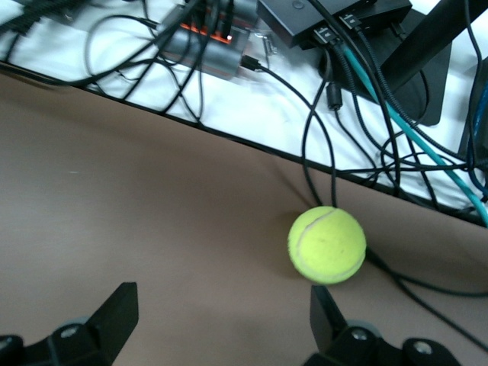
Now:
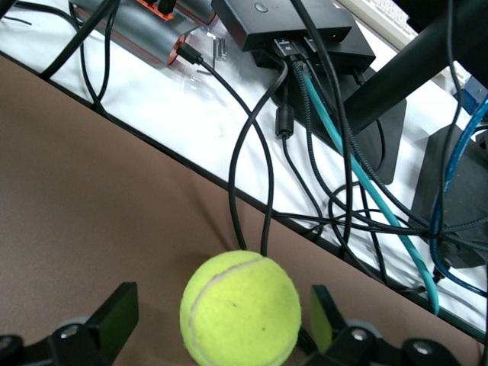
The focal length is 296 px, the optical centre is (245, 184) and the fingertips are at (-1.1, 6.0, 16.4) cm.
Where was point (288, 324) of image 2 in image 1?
[357, 246]
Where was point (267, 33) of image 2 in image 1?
[307, 29]
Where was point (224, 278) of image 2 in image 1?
[313, 226]
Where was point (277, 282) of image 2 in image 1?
[347, 223]
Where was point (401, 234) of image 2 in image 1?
[445, 169]
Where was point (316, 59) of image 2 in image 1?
[353, 32]
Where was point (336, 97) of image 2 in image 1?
[373, 64]
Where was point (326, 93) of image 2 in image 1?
[365, 60]
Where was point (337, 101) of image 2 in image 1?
[375, 68]
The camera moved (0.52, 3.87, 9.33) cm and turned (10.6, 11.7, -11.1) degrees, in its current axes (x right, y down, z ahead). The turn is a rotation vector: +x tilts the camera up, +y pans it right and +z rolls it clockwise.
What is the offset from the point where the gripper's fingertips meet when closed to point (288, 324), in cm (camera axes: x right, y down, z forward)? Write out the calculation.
Match in image 1: (357, 246)
Lens distortion: small
Without the rotation = (357, 246) rotated by (-10.6, -11.7, 11.1) degrees = (278, 317)
Shift in x = 278 − 288 = -10 px
Pixels from centre = 278 − 245 = 33 px
Depth = (focal length × move right − pixels from centre × move ahead) / shift = (296 × 0.52 − 33 × 9.33) / (-10) = (153.92 − 307.89) / (-10) = -153.97 / (-10) = 15.4 cm
Right of the camera = (x − centre x) × depth / focal length = (288 − 245) × 15.4 / 296 = 2.2 cm
Down from the camera = (y − centre y) × depth / focal length = (324 − 184) × 15.4 / 296 = 7.3 cm
Offset = (right, down, depth) − fingertips = (2.2, 7.3, 15.4) − (-1.1, 6.0, 16.4) = (3.3, 1.3, -1.0) cm
If I closed now, would that point be between the fingertips? maybe
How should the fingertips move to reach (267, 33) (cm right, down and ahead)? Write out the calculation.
Match in image 1: (307, 29)
Lens distortion: small
Without the rotation = (307, 29) rotated by (-10.6, -11.7, 11.1) degrees = (265, 104)
Shift in y = 104 − 33 = 71 px
Pixels from centre = 104 − 184 = -80 px
Depth = (focal length × move down − pixels from centre × move ahead) / shift = (296 × 3.87 − (-80) × 9.33) / 71 = (1145.52 − (-746.4)) / 71 = 1891.92 / 71 = 26.6 cm
Right of the camera = (x − centre x) × depth / focal length = (267 − 245) × 26.6 / 296 = 2.0 cm
Down from the camera = (y − centre y) × depth / focal length = (33 − 184) × 26.6 / 296 = -13.6 cm
Offset = (right, down, depth) − fingertips = (2.0, -13.6, 26.6) − (-1.1, 6.0, 16.4) = (3.1, -19.6, 10.2) cm
If I closed now, would that point be between the fingertips? no
